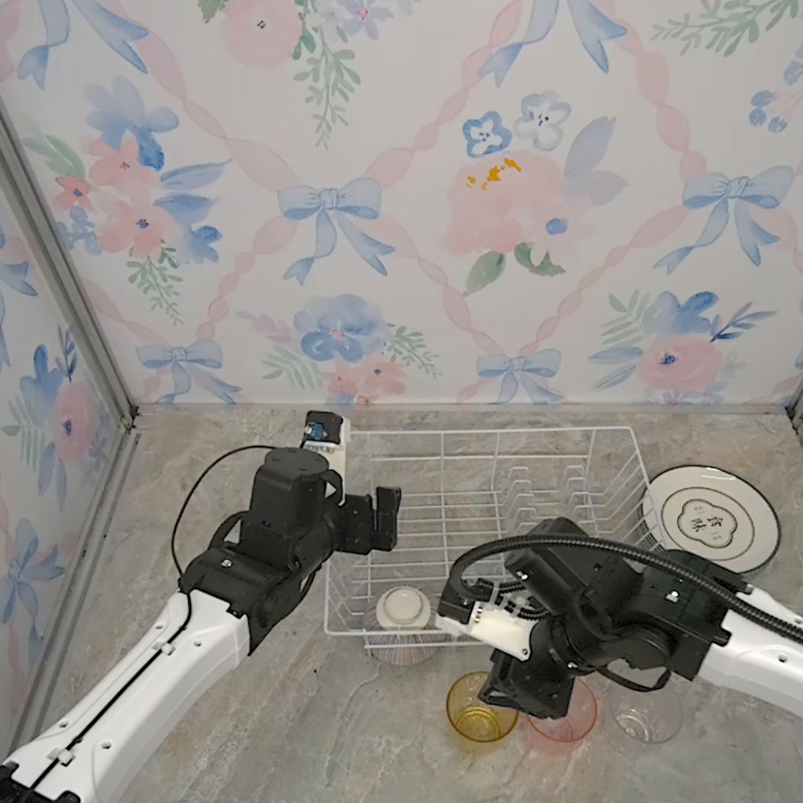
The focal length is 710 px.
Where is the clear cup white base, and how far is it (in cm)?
(396, 658), 89.7 cm
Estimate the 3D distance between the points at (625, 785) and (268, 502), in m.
0.56
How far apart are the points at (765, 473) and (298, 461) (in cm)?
84.7
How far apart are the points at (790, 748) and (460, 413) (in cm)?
69.2
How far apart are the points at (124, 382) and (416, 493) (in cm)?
54.8
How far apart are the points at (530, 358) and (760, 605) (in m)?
0.76
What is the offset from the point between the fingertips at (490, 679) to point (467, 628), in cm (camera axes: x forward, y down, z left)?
-8.6, -7.0, 2.9
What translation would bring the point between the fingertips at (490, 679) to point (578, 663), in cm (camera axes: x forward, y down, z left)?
-12.8, -4.9, -6.2
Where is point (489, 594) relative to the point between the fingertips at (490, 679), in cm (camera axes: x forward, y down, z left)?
-10.8, -10.4, 1.1
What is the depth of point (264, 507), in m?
0.60
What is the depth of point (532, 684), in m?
0.62
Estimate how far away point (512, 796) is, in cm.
83.2
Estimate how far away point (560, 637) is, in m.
0.60
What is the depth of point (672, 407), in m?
1.27
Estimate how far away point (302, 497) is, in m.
0.61
